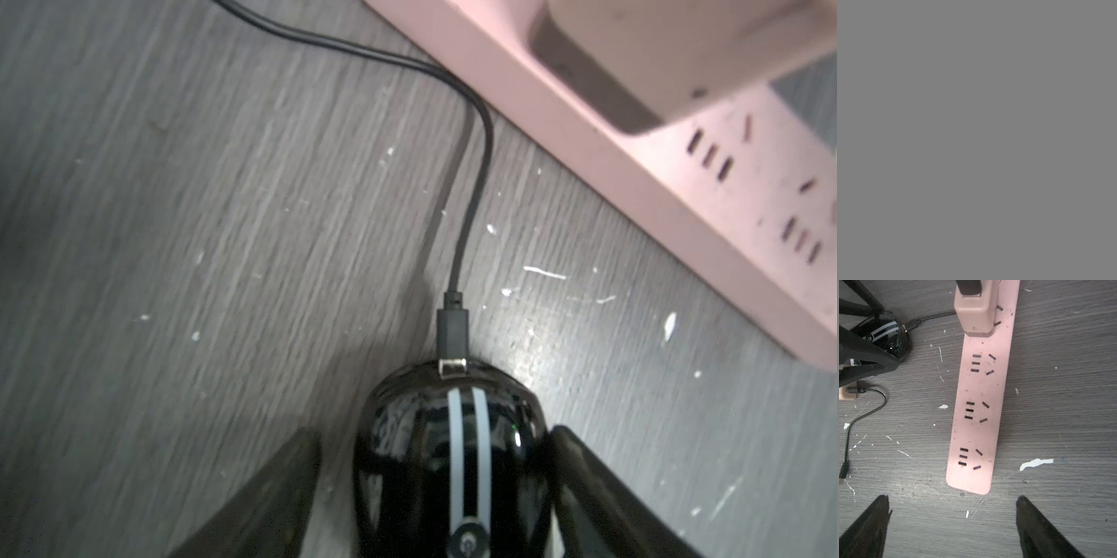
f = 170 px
Which is nearer the fingertip pads, the pink power strip seen at (974, 425) or the pink adapter seen at (975, 314)? -> The pink power strip is nearer.
